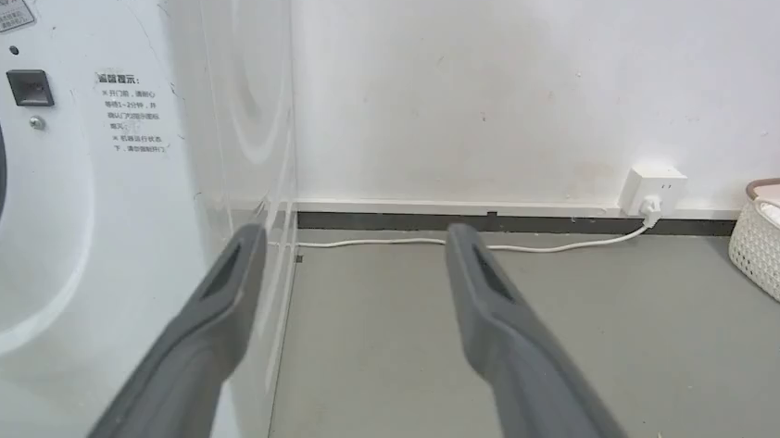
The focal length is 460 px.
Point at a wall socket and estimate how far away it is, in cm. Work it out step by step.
Location: (656, 180)
Endpoints: (623, 189), (684, 189)
Span in pixels = 684 - 623 = 61 px
Actual span ≈ 11.0 cm
Depth = focal length * actual span / span in pixels = 460 * 11.0 / 61 = 83.0 cm
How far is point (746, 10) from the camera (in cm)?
69.8
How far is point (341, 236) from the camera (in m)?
0.92
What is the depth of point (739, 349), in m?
0.69
